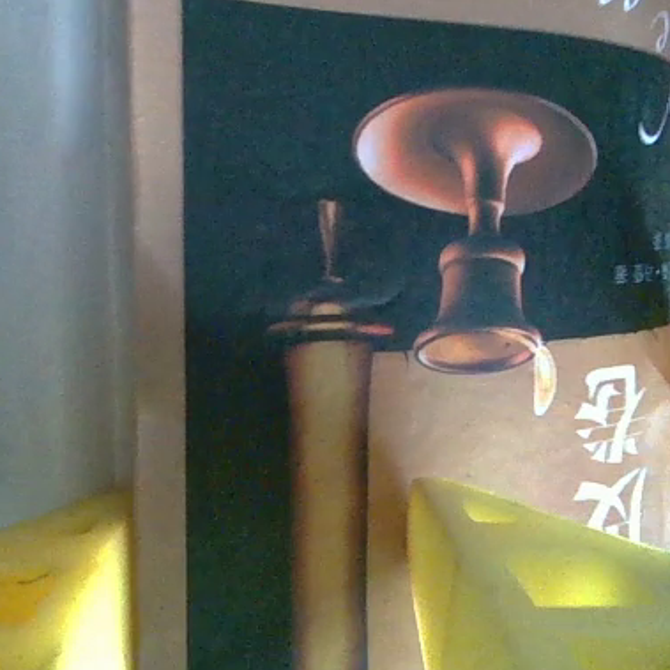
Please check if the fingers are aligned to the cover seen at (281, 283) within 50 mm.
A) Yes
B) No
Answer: A) Yes
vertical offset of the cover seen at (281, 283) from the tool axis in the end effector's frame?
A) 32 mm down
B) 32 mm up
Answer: B) 32 mm up
